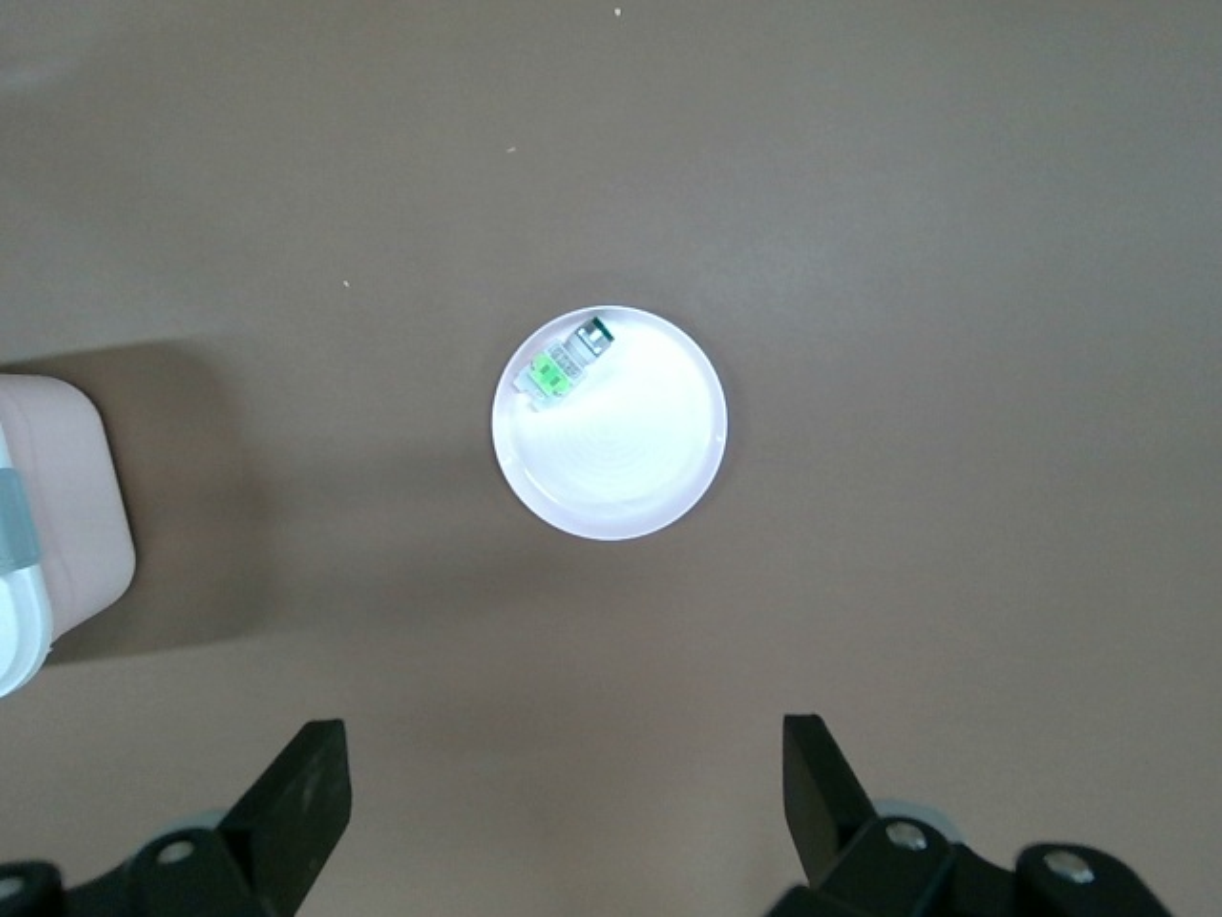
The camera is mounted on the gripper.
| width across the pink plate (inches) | 7.4 |
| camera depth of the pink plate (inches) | 23.6 |
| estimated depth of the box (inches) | 20.0 |
